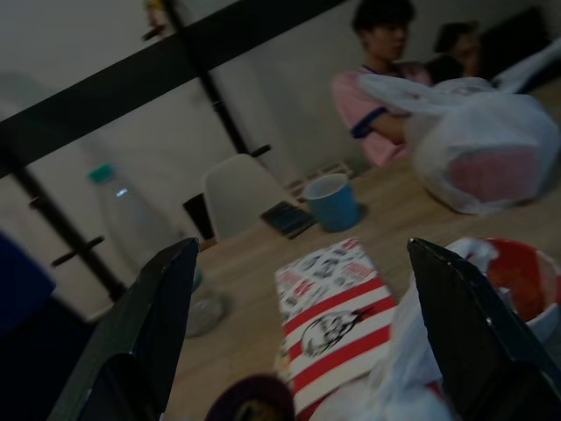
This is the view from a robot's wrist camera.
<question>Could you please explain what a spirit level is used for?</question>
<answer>A spirit level is used to check whether a surface is perfectly horizontal or vertical.</answer>
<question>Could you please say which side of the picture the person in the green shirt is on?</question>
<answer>The shirt is pink, not green; they're on the right.</answer>
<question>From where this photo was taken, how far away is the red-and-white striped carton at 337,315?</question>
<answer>14.6 inches.</answer>
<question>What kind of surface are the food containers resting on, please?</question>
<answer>A wooden table</answer>
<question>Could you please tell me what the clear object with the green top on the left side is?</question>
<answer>A bottle</answer>
